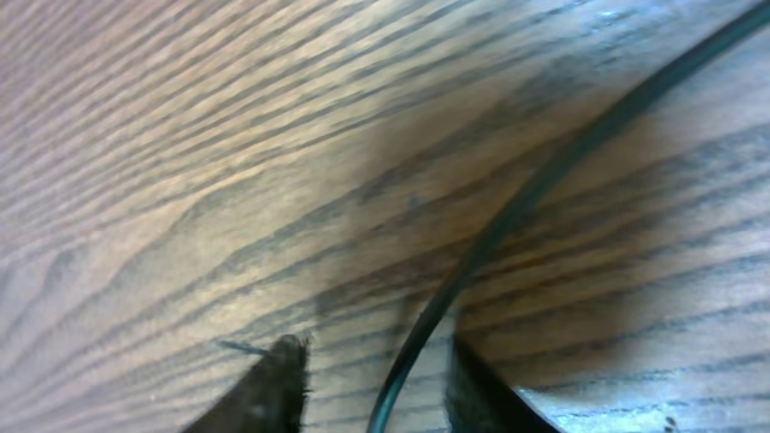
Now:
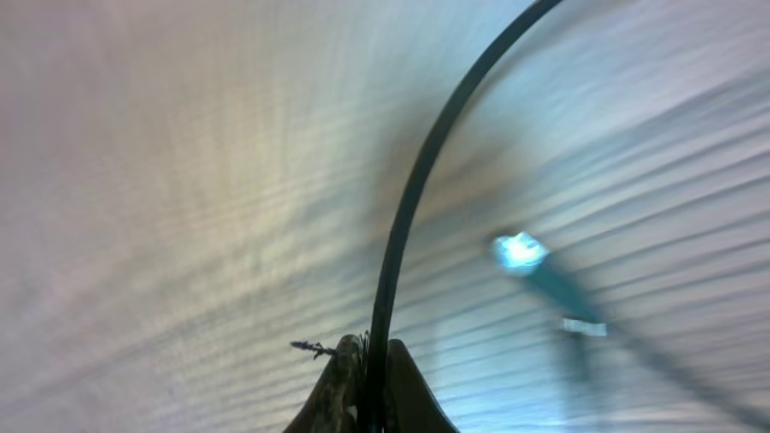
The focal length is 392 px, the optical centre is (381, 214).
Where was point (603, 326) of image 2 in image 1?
out of view
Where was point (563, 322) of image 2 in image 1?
out of view
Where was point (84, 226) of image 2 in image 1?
[123, 147]
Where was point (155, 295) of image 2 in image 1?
[231, 259]
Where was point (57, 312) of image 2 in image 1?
[99, 281]
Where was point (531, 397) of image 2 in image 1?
out of view
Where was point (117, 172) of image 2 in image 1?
[164, 46]
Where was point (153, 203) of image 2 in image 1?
[222, 97]
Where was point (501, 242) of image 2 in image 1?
out of view
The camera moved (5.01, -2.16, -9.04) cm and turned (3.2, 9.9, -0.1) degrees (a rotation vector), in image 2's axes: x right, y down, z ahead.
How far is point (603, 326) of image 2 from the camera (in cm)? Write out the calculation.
In image 1: out of view, so can't triangulate
Depth by eye ≈ 15.8 cm
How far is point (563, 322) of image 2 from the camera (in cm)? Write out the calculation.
In image 1: out of view, so can't triangulate
Depth by eye ≈ 16.1 cm
